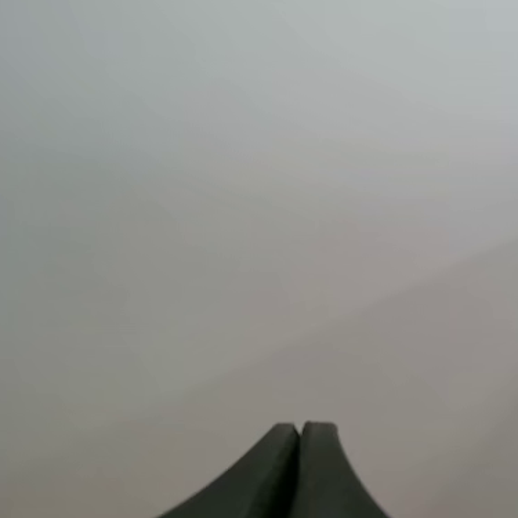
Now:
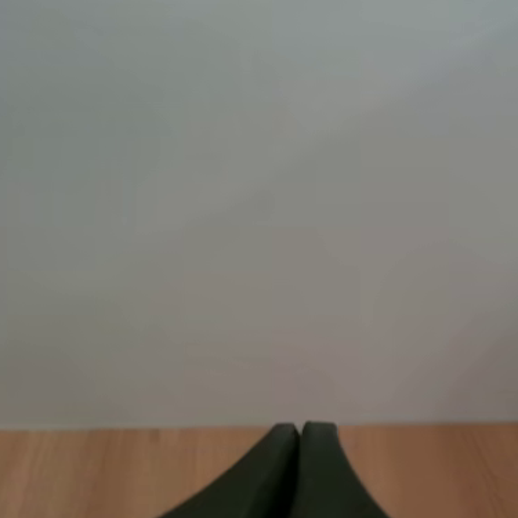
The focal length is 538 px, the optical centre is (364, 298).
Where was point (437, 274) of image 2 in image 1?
[366, 457]
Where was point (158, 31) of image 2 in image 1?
[163, 259]
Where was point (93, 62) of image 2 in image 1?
[108, 276]
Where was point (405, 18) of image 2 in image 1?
[349, 267]
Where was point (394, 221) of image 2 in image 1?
[332, 411]
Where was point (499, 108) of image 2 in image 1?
[418, 332]
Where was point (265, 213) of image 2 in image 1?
[225, 396]
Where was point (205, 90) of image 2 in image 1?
[191, 302]
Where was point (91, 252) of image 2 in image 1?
[68, 417]
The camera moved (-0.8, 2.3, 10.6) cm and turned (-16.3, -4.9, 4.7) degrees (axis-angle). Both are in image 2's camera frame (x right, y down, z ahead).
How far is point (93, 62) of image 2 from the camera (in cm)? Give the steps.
In image 1: (108, 276)
Lens distortion: small
With the camera's turn undone = (108, 276) rotated by (16.3, 4.9, -4.7) degrees = (145, 141)
Shift in y = 141 - 62 = 79 px
Pixels from centre = 141 - 298 = -157 px
Depth = (focal length * move down - pixels from centre * move ahead) / shift = (538 * 2.3 - (-157) * 10.6) / 79 = (1237.4 - (-1664.2)) / 79 = 2901.6 / 79 = 36.7 cm
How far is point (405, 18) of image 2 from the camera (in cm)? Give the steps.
In image 1: (349, 267)
Lens distortion: small
With the camera's turn undone = (349, 267) rotated by (16.3, 4.9, -4.7) degrees = (387, 106)
Shift in y = 106 - 18 = 88 px
Pixels from centre = 106 - 298 = -192 px
Depth = (focal length * move down - pixels from centre * move ahead) / shift = (538 * 2.3 - (-192) * 10.6) / 88 = (1237.4 - (-2035.2)) / 88 = 3272.6 / 88 = 37.2 cm
